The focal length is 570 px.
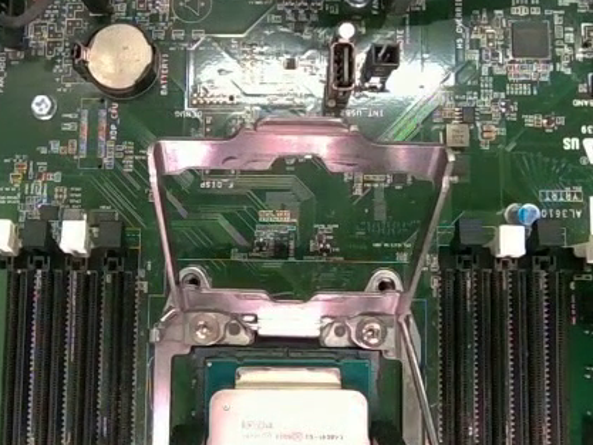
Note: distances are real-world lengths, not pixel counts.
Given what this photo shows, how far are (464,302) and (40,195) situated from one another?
0.128 metres

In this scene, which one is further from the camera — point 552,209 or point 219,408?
point 552,209

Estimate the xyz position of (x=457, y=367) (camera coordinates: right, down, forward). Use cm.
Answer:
(4.5, 4.1, 16.3)

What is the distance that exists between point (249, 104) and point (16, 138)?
71 mm

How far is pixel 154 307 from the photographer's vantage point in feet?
0.528

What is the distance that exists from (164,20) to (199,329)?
9.3 cm

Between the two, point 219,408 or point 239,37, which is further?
point 239,37

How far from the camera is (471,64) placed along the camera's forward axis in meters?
0.172

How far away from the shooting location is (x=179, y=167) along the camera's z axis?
163mm

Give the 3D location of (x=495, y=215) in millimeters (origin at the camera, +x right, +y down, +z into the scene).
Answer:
(58, -2, 169)

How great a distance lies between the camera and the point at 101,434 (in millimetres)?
157

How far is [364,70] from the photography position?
170 millimetres

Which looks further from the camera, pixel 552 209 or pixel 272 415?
pixel 552 209

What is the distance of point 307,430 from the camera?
0.492ft

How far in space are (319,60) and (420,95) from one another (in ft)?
0.105

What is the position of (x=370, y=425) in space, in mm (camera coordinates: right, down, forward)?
(20, 55, 155)

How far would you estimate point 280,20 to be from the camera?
0.171 m

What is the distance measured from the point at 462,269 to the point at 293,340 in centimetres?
5.2

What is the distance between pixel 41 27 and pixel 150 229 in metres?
0.072

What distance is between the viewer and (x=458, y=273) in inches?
6.44

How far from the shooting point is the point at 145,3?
0.556 feet
